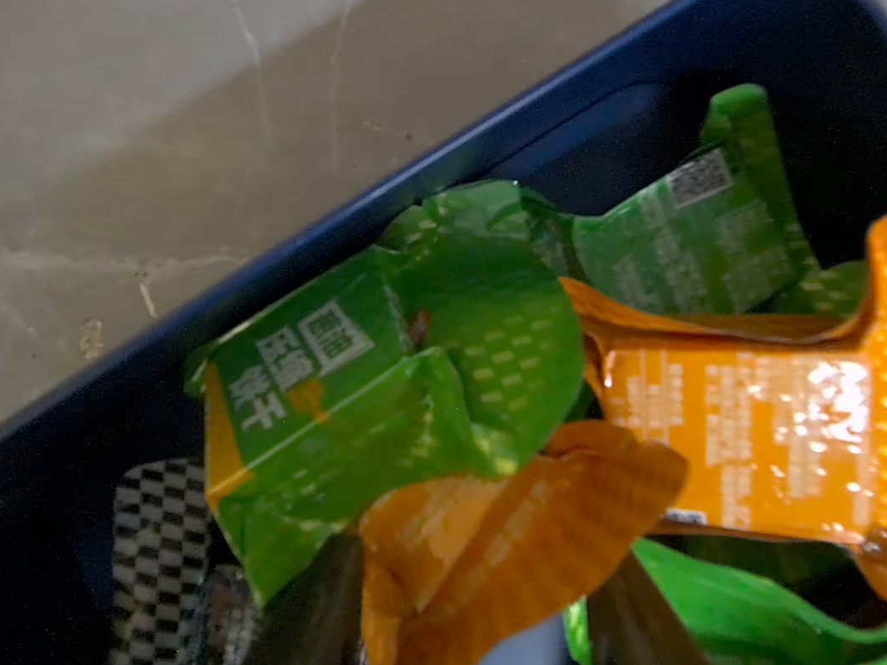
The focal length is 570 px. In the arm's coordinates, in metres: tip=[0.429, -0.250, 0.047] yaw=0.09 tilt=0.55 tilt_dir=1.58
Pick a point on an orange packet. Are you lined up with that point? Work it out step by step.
Orange packet: pixel (529, 503)
Going straight down, the gripper lands at: (465, 569)
Offset right in the picture ≈ 0.010 m
Offset up in the picture ≈ 0.012 m
Picture right, in the arm's axes = (cos(yaw), sin(yaw)) = (cos(0.09), sin(0.09)) = (0.996, 0.090)
Picture up, in the arm's axes = (-sin(yaw), cos(yaw)) = (-0.090, 0.996)
Move = offset right · picture right + offset up · picture up = 0.010 · (0.996, 0.090) + 0.012 · (-0.090, 0.996) = (0.009, 0.013) m
Target = tip + move = (0.429, -0.250) + (0.009, 0.013) = (0.438, -0.237) m
Length of the move = √(0.009² + 0.013²) = 0.016 m
Lined up (within 0.02 m)? 0.016 < 0.02, so yes
